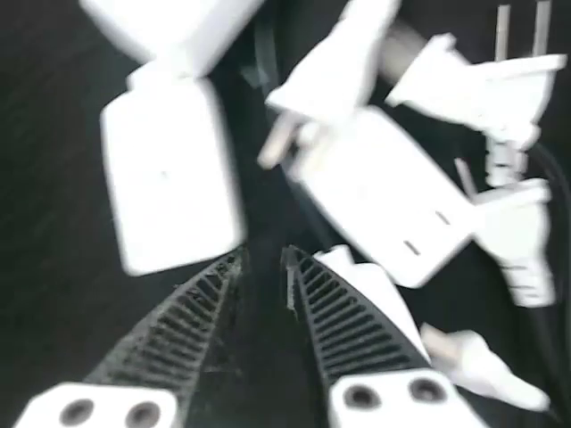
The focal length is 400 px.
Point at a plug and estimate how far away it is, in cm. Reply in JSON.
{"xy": [512, 231], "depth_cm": 11.7}
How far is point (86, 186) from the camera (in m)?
0.132
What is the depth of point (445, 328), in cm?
14.0
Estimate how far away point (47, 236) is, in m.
0.134
